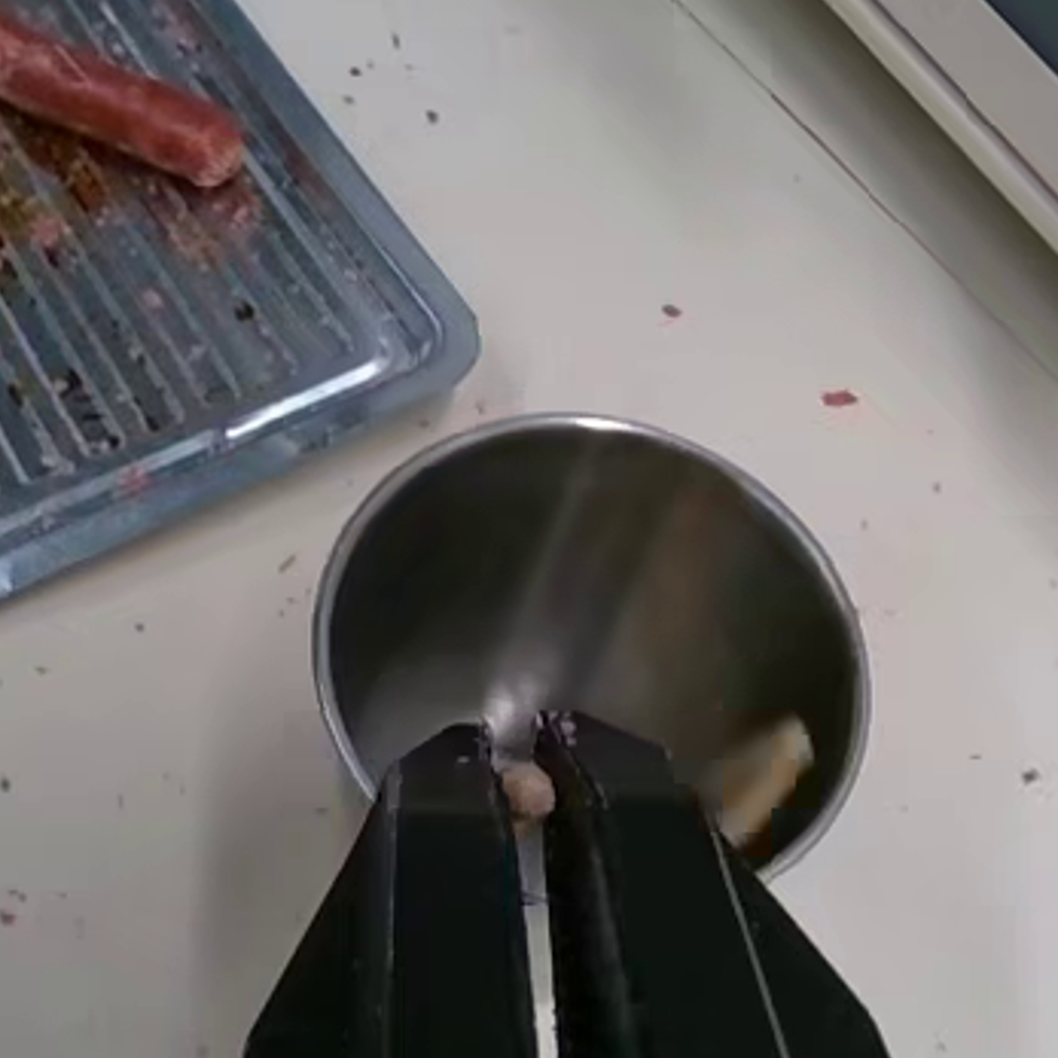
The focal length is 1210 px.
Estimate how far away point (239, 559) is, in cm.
23.9
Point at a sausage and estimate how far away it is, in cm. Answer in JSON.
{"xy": [47, 80], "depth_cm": 26.5}
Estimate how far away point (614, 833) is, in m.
0.077
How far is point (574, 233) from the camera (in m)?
0.292
